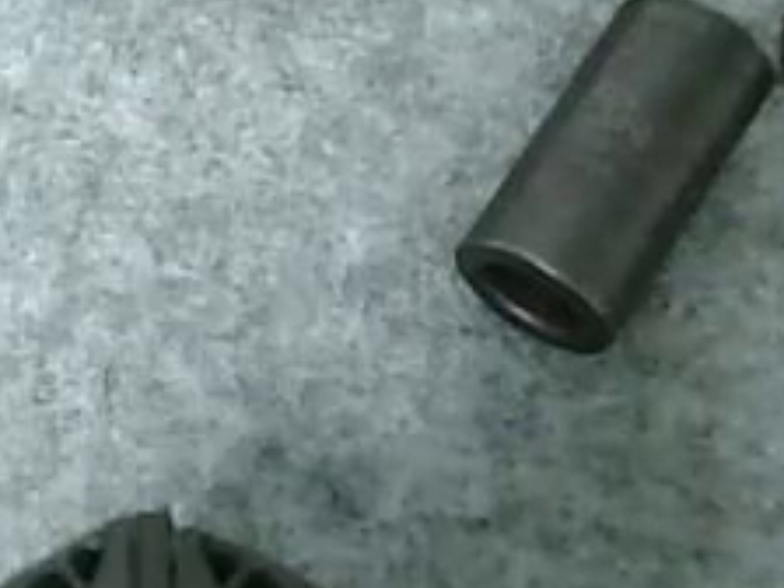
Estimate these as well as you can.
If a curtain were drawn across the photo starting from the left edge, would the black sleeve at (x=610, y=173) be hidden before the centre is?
no
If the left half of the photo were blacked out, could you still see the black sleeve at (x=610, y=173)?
yes
